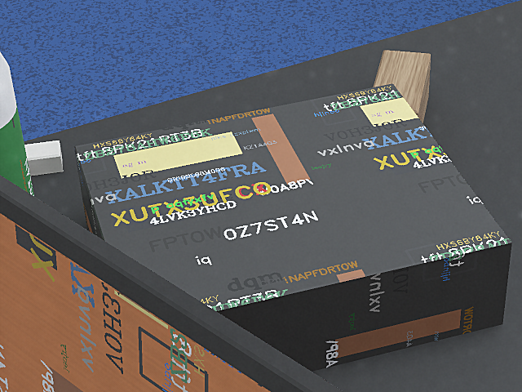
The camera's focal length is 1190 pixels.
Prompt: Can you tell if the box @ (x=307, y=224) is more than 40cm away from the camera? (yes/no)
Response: yes

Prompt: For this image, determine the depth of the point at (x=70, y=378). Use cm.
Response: 43.2

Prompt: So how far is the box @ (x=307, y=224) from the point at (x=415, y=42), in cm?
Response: 32.0

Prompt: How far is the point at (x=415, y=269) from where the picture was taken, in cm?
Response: 63.1

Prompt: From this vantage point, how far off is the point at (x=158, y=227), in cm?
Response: 66.1

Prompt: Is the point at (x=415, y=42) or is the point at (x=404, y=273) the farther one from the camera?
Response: point at (x=415, y=42)

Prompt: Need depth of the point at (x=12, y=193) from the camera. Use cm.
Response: 41.6

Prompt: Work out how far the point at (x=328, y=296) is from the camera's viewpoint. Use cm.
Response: 62.4

